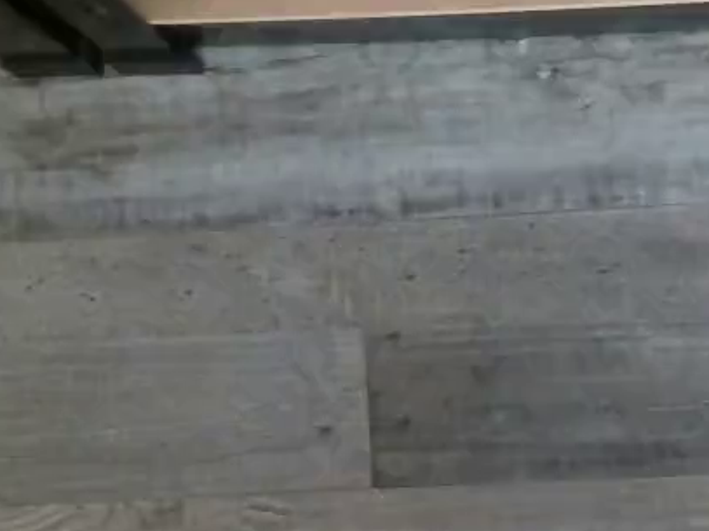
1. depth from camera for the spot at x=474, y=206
55.5 cm.
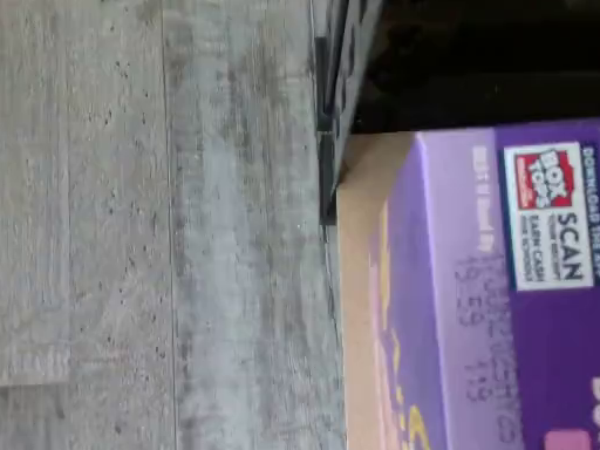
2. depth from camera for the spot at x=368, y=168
32.9 cm.
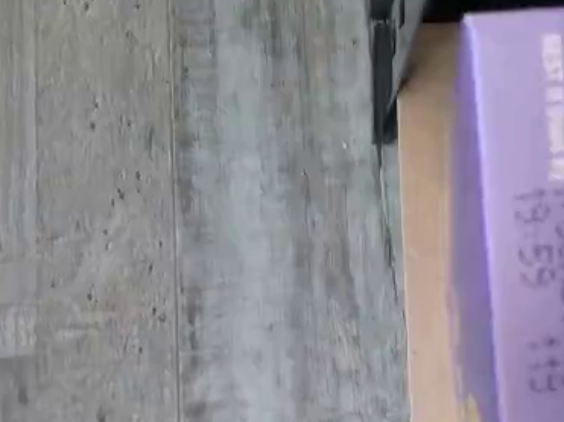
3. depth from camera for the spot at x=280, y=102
38.7 cm.
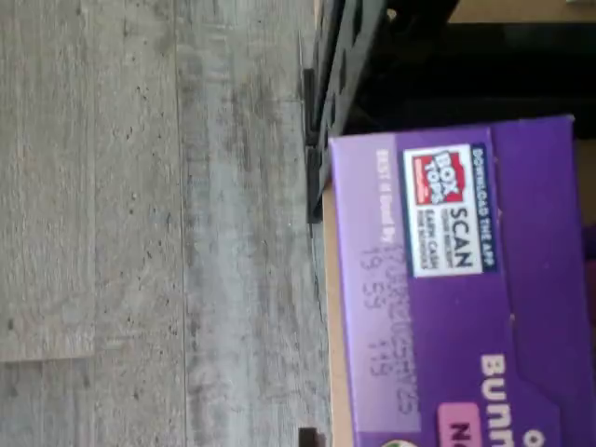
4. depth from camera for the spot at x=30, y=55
38.6 cm.
